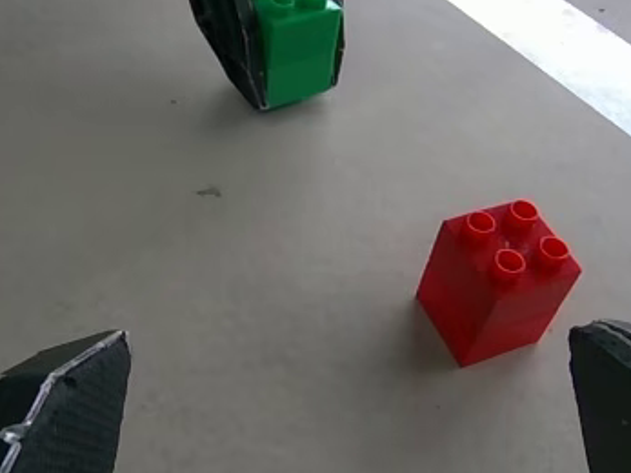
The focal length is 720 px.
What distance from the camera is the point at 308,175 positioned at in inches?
10.10

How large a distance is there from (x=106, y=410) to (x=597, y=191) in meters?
0.225

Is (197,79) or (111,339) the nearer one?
(111,339)

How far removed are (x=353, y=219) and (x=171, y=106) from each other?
0.086 m

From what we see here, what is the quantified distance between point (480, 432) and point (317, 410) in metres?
0.045

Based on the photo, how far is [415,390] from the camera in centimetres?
20.2

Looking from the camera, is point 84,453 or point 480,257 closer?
point 84,453

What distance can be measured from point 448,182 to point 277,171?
0.204ft

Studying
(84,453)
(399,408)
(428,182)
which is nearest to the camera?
(84,453)

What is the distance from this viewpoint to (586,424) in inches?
3.78

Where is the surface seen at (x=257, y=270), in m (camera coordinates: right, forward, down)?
(-0.018, 0.225, 0.011)

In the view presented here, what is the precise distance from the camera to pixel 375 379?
7.98 inches

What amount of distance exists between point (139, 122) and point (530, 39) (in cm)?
18.7

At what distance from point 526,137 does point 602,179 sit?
1.31 inches

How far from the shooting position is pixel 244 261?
22.7 centimetres

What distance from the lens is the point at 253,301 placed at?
217 millimetres

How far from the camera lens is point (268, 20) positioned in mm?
258

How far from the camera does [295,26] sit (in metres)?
0.262

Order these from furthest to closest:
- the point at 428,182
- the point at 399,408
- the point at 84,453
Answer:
the point at 428,182 > the point at 399,408 > the point at 84,453

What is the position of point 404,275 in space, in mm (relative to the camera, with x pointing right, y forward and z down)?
(28, 231, 13)

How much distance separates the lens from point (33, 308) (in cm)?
20.7

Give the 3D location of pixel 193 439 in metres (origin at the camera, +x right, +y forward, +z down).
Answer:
(-0.032, 0.185, 0.053)

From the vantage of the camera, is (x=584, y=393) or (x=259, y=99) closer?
(x=584, y=393)
